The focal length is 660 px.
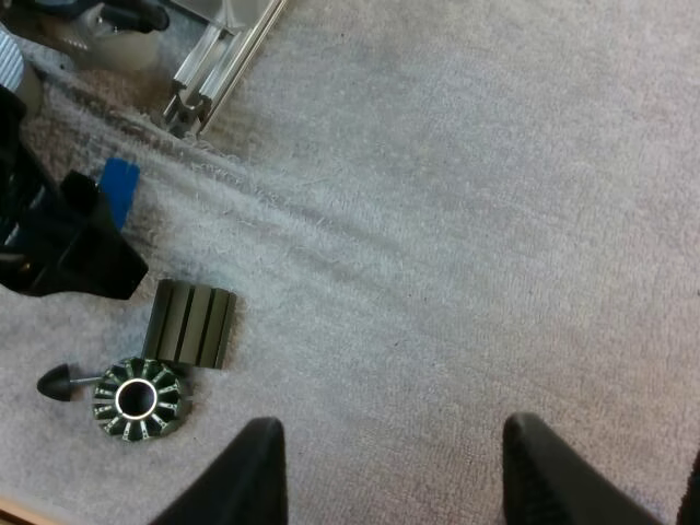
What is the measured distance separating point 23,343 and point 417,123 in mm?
250

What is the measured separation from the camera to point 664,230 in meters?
0.401

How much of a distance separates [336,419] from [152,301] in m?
0.118

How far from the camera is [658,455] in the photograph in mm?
375

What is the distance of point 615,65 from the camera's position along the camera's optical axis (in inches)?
16.52

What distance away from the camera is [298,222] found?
378 mm

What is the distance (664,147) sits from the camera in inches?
16.22

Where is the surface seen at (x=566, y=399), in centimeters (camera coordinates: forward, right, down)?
(37.5, 11.6, 7.1)

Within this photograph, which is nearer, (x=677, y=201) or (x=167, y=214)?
(x=167, y=214)

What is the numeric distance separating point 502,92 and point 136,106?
216 mm

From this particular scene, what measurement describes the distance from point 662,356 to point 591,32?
0.672 ft

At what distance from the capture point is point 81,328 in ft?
1.165

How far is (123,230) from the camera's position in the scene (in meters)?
0.368

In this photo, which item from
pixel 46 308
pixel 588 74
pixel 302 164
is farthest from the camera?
pixel 588 74

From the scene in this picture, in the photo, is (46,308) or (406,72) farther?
(406,72)

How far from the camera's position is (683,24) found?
430 millimetres

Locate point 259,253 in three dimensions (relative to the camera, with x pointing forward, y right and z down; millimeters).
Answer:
(373, -56, -11)

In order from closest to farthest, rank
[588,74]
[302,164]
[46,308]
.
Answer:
[46,308]
[302,164]
[588,74]

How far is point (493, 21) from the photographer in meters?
0.417

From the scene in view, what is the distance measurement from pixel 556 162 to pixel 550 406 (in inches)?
5.69

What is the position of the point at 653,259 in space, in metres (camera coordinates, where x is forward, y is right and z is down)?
(0.397, 0.174, -0.008)

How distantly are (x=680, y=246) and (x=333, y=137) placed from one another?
0.712ft

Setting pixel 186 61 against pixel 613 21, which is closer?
pixel 186 61
